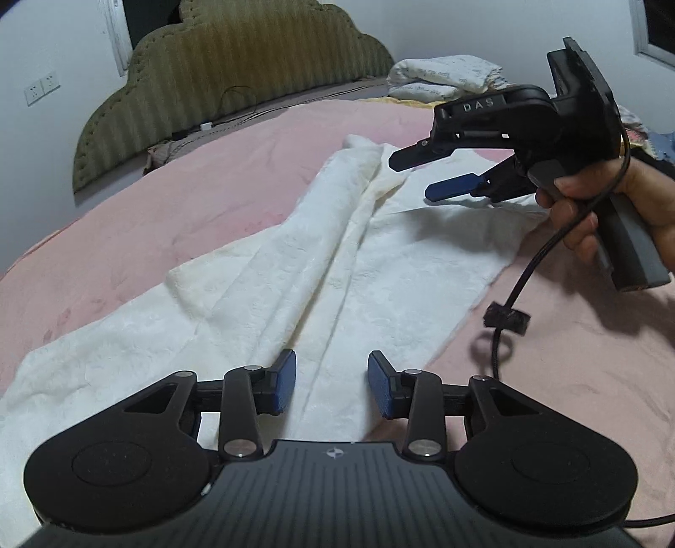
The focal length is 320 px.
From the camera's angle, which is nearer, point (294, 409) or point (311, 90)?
point (294, 409)

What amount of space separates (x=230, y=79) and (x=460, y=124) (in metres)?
1.446

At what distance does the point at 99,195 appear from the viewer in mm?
1069

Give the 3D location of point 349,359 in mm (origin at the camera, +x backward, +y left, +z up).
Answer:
(-161, -9, -38)

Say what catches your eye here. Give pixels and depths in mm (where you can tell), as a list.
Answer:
- black cable (522, 280)
- pink bed cover (177, 202): 375 mm
- olive padded headboard (236, 80): 1231 mm

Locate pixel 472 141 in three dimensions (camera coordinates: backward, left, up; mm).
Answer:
(-197, -102, 104)

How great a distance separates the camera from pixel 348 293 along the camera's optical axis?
194mm

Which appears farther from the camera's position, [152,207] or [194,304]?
[152,207]

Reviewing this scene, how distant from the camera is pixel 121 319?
0.201m

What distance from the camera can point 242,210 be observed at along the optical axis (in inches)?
12.16

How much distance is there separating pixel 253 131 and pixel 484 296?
0.616 m

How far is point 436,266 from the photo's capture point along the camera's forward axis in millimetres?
203

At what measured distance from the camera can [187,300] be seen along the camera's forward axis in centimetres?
20.3

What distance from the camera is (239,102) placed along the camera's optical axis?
4.241 ft

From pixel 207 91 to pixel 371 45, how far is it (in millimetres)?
1183

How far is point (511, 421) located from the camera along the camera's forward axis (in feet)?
0.209

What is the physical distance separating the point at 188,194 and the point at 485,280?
377 mm

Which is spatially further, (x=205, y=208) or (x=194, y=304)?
(x=205, y=208)
